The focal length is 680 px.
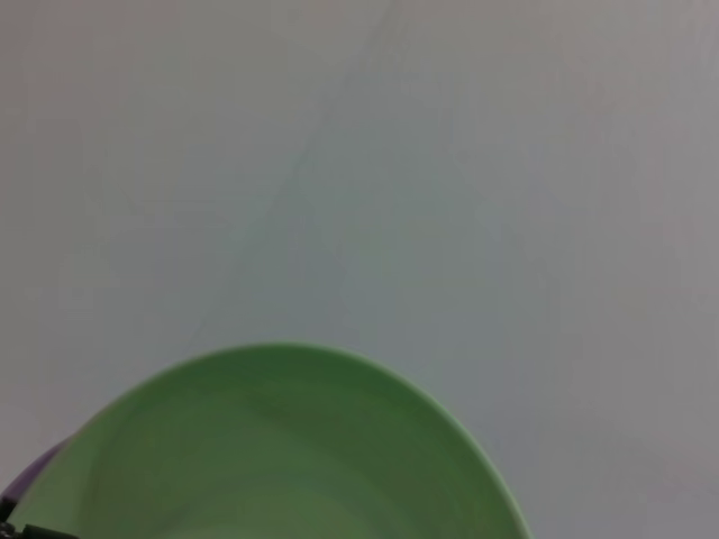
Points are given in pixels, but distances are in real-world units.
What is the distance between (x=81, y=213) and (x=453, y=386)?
38.2 cm

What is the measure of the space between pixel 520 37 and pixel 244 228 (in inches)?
12.53

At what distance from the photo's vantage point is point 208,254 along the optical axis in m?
0.623

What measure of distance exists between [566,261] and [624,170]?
9.8 centimetres

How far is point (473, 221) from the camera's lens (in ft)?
1.970

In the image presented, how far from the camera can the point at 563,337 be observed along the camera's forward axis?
0.557 m

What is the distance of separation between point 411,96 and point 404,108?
0.015m

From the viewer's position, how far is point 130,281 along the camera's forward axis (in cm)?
62.1

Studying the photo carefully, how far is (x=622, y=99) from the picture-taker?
61.7 cm

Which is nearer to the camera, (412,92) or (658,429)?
(658,429)

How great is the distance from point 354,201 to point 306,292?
96mm

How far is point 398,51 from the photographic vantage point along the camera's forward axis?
2.186ft

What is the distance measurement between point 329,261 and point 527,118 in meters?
0.223

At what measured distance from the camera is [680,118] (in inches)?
23.72

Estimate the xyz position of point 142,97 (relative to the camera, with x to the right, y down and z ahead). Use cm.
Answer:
(-22.3, -17.3, 68.0)

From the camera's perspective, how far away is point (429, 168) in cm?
62.3

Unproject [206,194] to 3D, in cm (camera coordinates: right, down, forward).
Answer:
(-15.2, -7.2, 64.2)

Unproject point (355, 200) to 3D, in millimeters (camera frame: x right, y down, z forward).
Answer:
(-11, -65, 623)

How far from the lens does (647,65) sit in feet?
2.044

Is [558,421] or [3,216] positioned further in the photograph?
[3,216]
